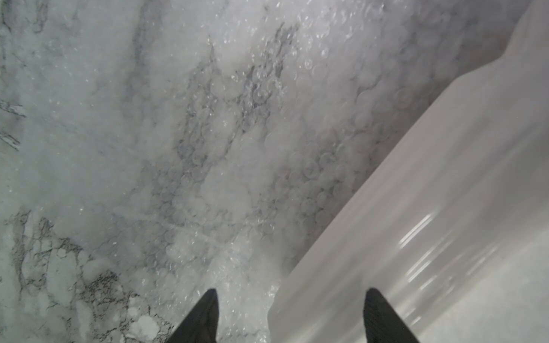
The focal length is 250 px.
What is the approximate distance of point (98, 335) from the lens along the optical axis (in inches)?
9.35

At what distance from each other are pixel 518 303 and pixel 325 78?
6.39 inches

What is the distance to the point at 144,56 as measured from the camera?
0.165 m

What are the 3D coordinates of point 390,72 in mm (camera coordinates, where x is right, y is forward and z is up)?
(63, 131, 50)

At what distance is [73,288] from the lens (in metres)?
0.232

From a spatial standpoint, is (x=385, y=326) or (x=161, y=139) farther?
(x=161, y=139)

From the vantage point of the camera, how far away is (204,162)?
0.563 feet

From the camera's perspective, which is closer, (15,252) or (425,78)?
(425,78)

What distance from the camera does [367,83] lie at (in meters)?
0.135

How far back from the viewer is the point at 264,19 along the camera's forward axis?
141 mm

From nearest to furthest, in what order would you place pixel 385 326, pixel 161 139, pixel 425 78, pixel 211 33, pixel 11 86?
pixel 385 326
pixel 425 78
pixel 211 33
pixel 161 139
pixel 11 86

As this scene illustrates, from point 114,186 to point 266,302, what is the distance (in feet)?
0.452

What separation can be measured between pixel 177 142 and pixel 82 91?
8.1cm

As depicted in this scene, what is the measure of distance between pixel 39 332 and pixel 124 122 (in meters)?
0.227

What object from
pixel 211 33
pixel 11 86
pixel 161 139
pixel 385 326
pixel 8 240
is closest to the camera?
pixel 385 326

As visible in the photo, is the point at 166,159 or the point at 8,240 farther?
the point at 8,240

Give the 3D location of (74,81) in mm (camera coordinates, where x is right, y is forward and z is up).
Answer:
(-142, 183, 61)

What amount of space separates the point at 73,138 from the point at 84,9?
3.37 inches

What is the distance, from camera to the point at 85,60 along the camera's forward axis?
0.580ft

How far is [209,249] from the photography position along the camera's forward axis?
0.612 feet

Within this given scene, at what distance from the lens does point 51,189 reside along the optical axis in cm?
21.2

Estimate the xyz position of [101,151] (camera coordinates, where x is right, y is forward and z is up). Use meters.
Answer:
(-0.127, 0.191, 0.014)

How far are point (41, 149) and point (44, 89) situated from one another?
0.147 ft
